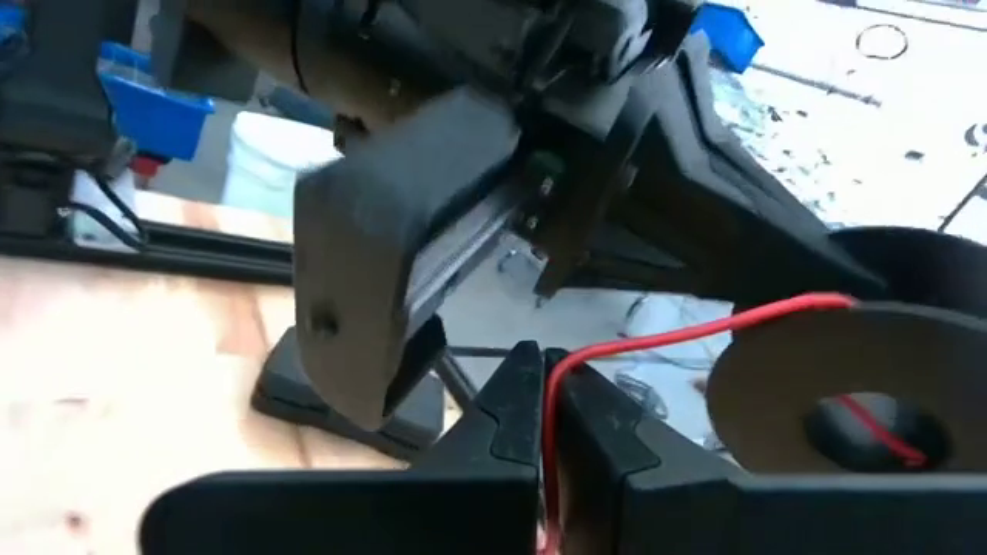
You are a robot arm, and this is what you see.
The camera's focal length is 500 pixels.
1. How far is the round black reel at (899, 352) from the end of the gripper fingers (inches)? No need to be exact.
3 inches from the fingertips.
